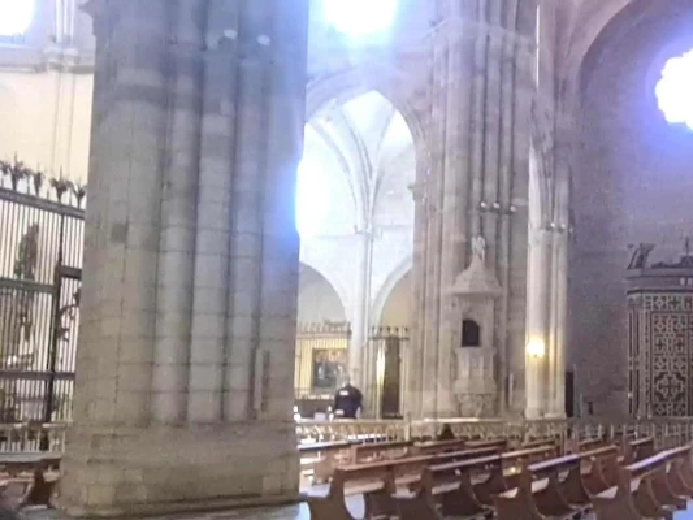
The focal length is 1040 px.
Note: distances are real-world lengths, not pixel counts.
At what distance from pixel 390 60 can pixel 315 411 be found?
12.9m

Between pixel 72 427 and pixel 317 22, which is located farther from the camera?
pixel 317 22

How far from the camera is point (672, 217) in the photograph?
109 ft

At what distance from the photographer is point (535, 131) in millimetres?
31583

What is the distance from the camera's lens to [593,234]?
34162 mm

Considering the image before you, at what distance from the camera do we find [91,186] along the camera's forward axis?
1190cm

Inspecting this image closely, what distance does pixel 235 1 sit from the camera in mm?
12442

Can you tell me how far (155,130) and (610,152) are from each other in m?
25.3

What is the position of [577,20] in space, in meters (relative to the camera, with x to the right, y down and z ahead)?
(7.58, -7.86, 34.08)

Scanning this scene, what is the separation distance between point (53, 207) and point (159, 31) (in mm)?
4933

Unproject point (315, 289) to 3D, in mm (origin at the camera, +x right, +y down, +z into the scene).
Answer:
(-1197, 1123, 40124)

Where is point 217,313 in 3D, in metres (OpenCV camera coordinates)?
(-1.45, 0.61, 11.76)

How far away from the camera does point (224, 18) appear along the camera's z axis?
12.3 m

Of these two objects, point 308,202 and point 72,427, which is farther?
point 308,202

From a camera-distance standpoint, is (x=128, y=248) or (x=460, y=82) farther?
(x=460, y=82)

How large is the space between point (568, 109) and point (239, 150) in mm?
23607

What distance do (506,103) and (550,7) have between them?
28.6 ft

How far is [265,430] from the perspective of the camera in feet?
39.2

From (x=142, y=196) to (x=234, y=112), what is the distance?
1.54 metres

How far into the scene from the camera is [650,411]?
3186 cm

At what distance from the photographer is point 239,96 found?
40.4ft

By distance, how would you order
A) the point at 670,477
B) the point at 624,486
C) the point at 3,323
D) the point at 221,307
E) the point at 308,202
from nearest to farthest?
the point at 624,486 < the point at 221,307 < the point at 670,477 < the point at 3,323 < the point at 308,202

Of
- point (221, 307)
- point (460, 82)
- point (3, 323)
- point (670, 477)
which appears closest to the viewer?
point (221, 307)
